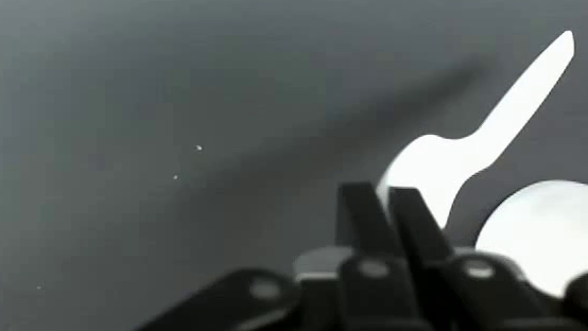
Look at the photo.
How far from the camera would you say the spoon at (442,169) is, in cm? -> approx. 18.3 centimeters
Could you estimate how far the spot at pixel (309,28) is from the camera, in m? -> approx. 0.306 meters
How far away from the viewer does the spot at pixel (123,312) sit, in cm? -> approx. 31.9 centimeters
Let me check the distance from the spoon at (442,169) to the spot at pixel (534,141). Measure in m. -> approx. 0.166 meters
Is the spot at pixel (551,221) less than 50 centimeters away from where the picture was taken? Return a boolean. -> true
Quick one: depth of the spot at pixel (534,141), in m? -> approx. 0.335 meters
